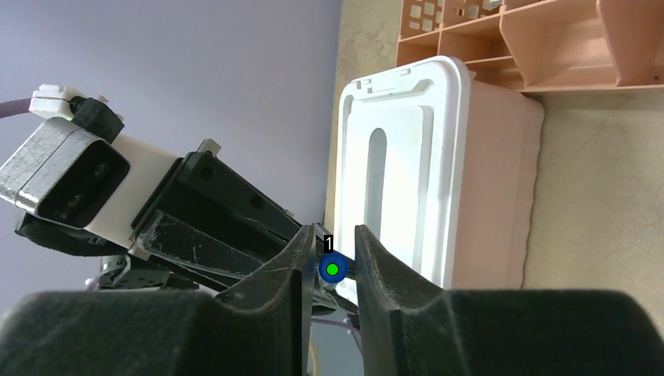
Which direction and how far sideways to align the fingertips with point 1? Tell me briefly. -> Estimate: 1 mm to the left.
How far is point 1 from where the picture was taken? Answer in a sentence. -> The camera is 143 mm from point 1.
